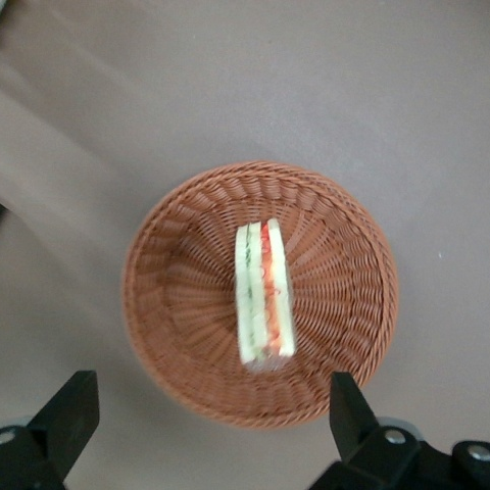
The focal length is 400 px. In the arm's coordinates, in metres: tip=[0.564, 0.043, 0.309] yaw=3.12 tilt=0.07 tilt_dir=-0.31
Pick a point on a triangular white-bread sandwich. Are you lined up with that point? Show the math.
Triangular white-bread sandwich: at (262, 285)
Going straight down, the gripper lands at: (248, 268)
Error right in the image ~ 0.014 m
Error up in the image ~ -0.013 m
Image right, in the arm's axes = (cos(yaw), sin(yaw)) = (cos(3.12), sin(3.12)) = (-1.000, 0.022)
Image up, in the arm's axes = (-sin(yaw), cos(yaw)) = (-0.022, -1.000)
Move = error right * image right + error up * image up = 0.014 * (-1.000, 0.022) + (-0.013) * (-0.022, -1.000) = (-0.014, 0.013) m
New position = tip + move = (0.564, 0.043) + (-0.014, 0.013) = (0.550, 0.056) m
Distance to move = sqrt((-0.014)**2 + 0.013**2) = 0.019 m
Lined up (within 0.02 m)? 0.019 < 0.02, so yes
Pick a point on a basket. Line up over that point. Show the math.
Basket: at (179, 270)
Going straight down, the gripper lands at: (248, 268)
Error right in the image ~ -0.085 m
Error up in the image ~ -0.014 m
Image right, in the arm's axes = (cos(yaw), sin(yaw)) = (cos(3.12), sin(3.12)) = (-1.000, 0.022)
Image up, in the arm's axes = (-sin(yaw), cos(yaw)) = (-0.022, -1.000)
Move = error right * image right + error up * image up = -0.085 * (-1.000, 0.022) + (-0.014) * (-0.022, -1.000) = (0.085, 0.012) m
New position = tip + move = (0.564, 0.043) + (0.085, 0.012) = (0.649, 0.055) m
Distance to move = sqrt(0.085**2 + 0.012**2) = 0.086 m
Lined up to begin with (within 0.02 m)? 0.086 >= 0.02, so no
